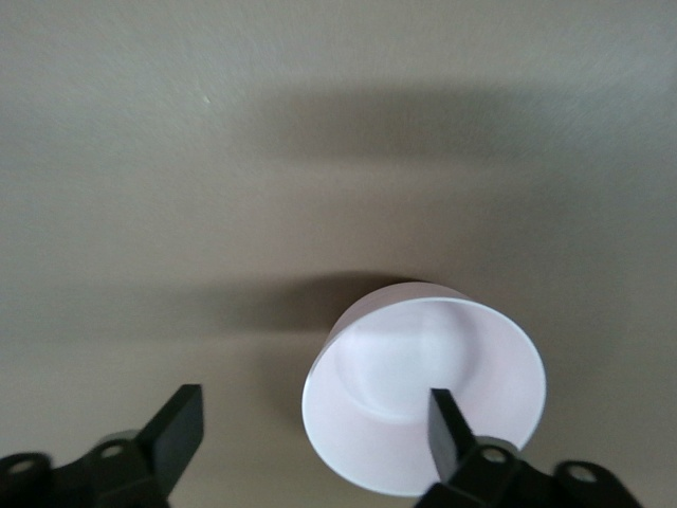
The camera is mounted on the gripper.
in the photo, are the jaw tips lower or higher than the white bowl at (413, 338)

Lower.

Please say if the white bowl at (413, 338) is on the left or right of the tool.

Right.

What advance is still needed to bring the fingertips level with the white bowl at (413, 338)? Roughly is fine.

3 in.

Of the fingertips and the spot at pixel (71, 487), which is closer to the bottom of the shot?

The spot at pixel (71, 487).

